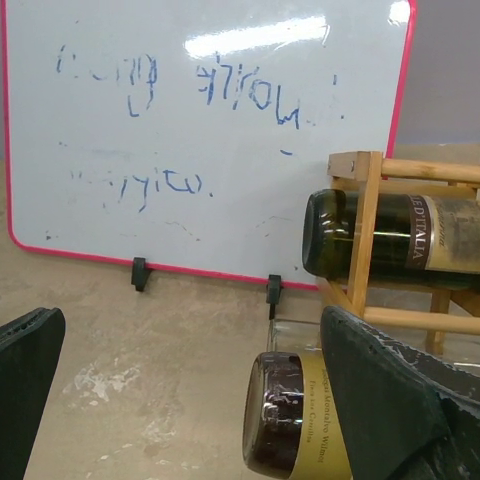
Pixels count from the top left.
**Is 'go left' good advice for getting the gripper to the wine bottle seen at column 437, row 250, judging by the camera view?**
no

**If the wine rack seen at column 369, row 174 swapped spots with whatever lies at the centre of the frame, would the wine rack seen at column 369, row 174 head left or right?**
left

